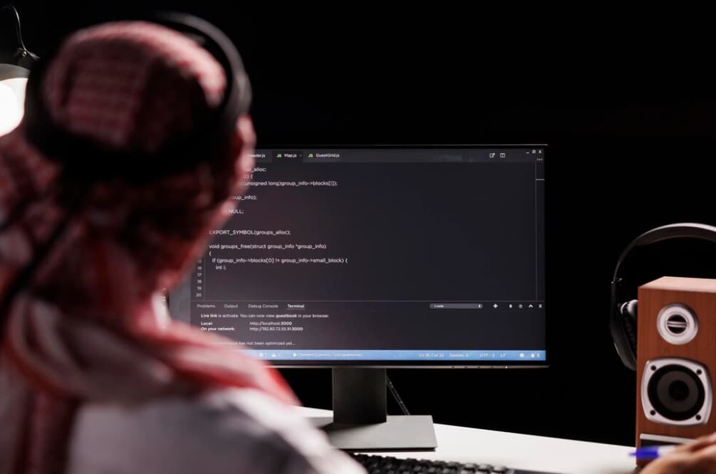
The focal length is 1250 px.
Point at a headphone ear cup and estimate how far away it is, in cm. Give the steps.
Location: (630, 322)
Edge pixels: (628, 301), (633, 353)
Apparent size = sqrt((633 - 628)^2 + (353 - 301)^2) = 52 px
Physical size ≈ 7.5 cm
Depth = focal length * physical size / apparent size = 1250 * 7.5 / 52 = 180.3 cm
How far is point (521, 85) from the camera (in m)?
2.020
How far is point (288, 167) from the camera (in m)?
1.843
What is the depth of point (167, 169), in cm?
111.5
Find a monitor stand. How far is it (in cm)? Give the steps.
Location: (371, 415)
Edge pixels: (333, 393), (434, 448)
Apparent size = sqrt((434 - 333)^2 + (448 - 393)^2) = 115 px
Physical size ≈ 17.1 cm
Depth = focal length * physical size / apparent size = 1250 * 17.1 / 115 = 185.9 cm
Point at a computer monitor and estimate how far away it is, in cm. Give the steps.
Location: (381, 271)
Edge pixels: (169, 299), (544, 248)
Apparent size = sqrt((544 - 169)^2 + (299 - 248)^2) = 378 px
Physical size ≈ 55.6 cm
Depth = focal length * physical size / apparent size = 1250 * 55.6 / 378 = 183.9 cm
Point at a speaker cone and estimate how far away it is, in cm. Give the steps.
Location: (676, 391)
Edge pixels: (643, 373), (709, 411)
Apparent size = sqrt((709 - 643)^2 + (411 - 373)^2) = 76 px
Physical size ≈ 10.4 cm
Depth = focal length * physical size / apparent size = 1250 * 10.4 / 76 = 171.1 cm
